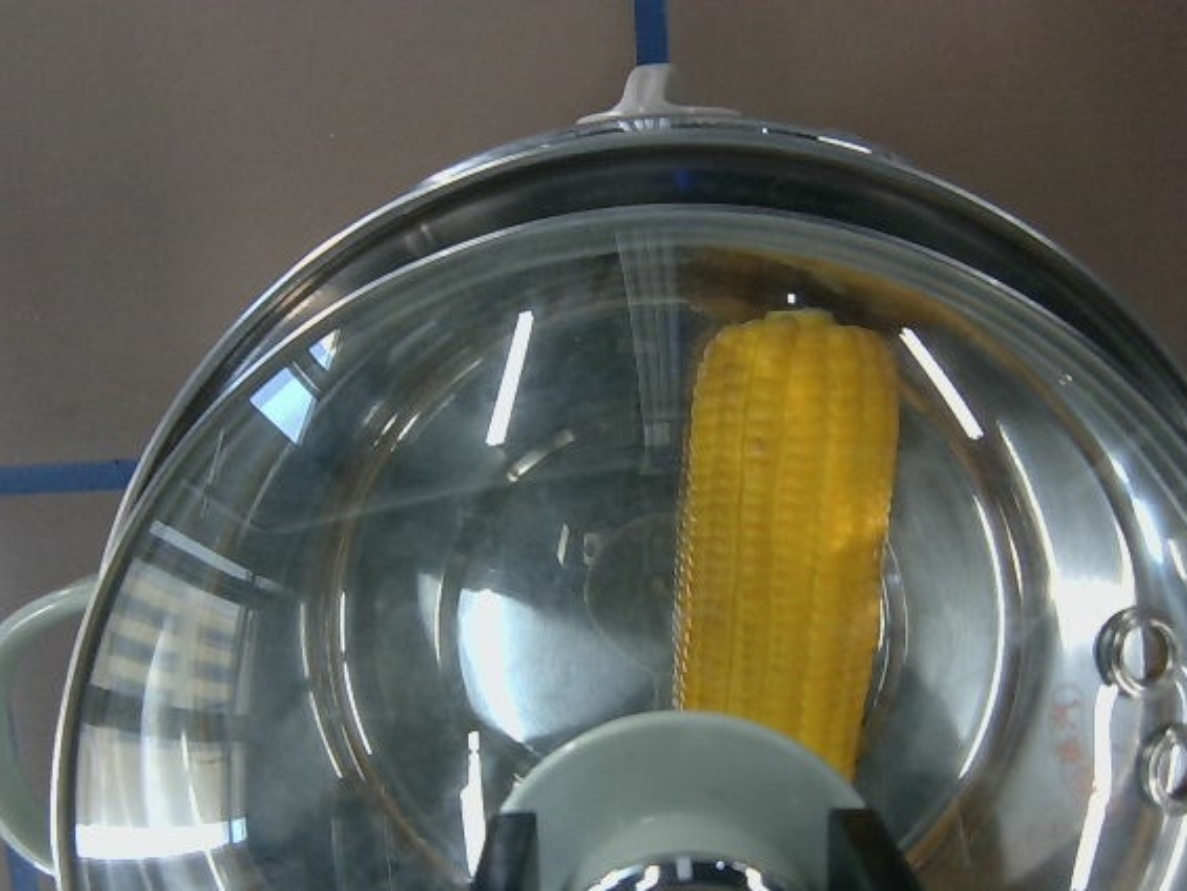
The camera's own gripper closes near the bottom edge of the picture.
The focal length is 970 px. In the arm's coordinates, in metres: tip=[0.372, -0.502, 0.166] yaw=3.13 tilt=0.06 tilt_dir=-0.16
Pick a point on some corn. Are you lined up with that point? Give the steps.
Corn: pixel (793, 440)
Going straight down, the gripper lands at: (681, 863)
Offset right in the picture ≈ 0.026 m
Offset up in the picture ≈ 0.067 m
Picture right, in the arm's axes = (cos(yaw), sin(yaw)) = (cos(3.13), sin(3.13)) = (-1.000, 0.012)
Picture up, in the arm's axes = (-sin(yaw), cos(yaw)) = (-0.012, -1.000)
Move = offset right × picture right + offset up × picture up = 0.026 × (-1.000, 0.012) + 0.067 × (-0.012, -1.000) = (-0.027, -0.067) m
Goal = tip + move = (0.372, -0.502) + (-0.027, -0.067) = (0.345, -0.569) m
Distance to move = √((-0.027)² + (-0.067)²) = 0.072 m
Lined up (within 0.02 m)? 0.072 ≥ 0.02, so no
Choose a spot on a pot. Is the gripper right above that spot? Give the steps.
Pot: pixel (381, 583)
Going straight down, the gripper lands at: (681, 863)
Offset right in the picture ≈ -0.077 m
Offset up in the picture ≈ 0.031 m
Picture right, in the arm's axes = (cos(yaw), sin(yaw)) = (cos(3.13), sin(3.13)) = (-1.000, 0.012)
Picture up, in the arm's axes = (-sin(yaw), cos(yaw)) = (-0.012, -1.000)
Move = offset right × picture right + offset up × picture up = -0.077 × (-1.000, 0.012) + 0.031 × (-0.012, -1.000) = (0.077, -0.032) m
Goal = tip + move = (0.372, -0.502) + (0.077, -0.032) = (0.449, -0.534) m
Distance to move = √(0.077² + (-0.032)²) = 0.083 m
Lined up (within 0.02 m)? 0.083 ≥ 0.02, so no
